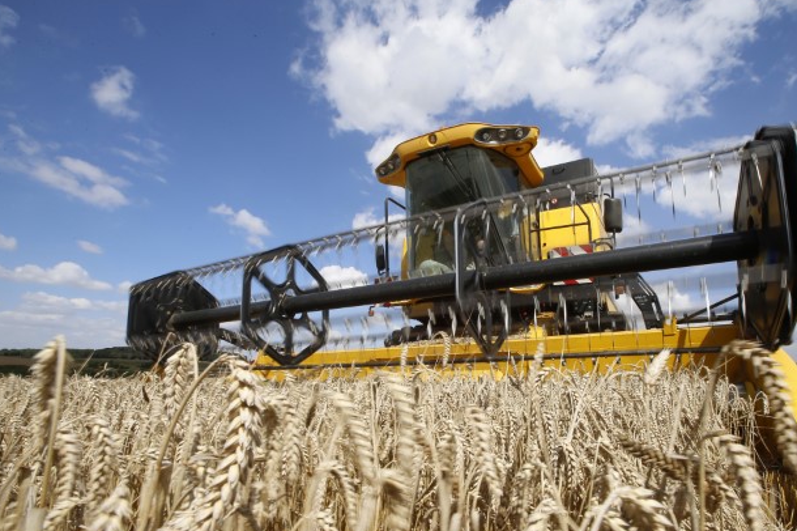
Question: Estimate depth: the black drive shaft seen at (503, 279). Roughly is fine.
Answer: around 4.5 meters

